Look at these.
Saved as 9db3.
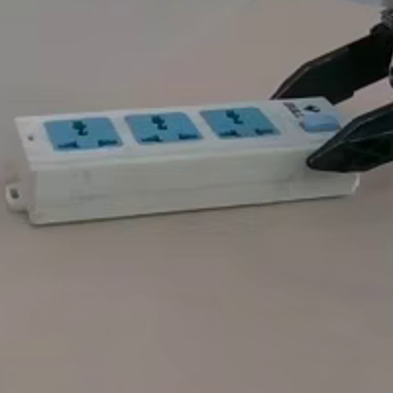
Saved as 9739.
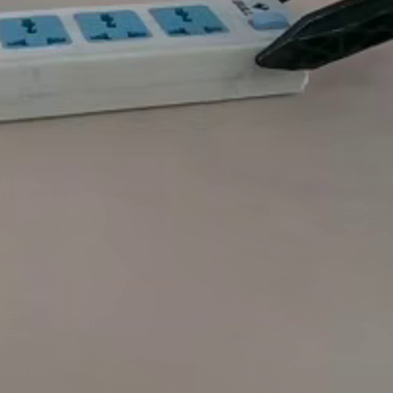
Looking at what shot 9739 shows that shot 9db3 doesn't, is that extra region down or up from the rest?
Down

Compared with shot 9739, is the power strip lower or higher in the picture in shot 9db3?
Lower

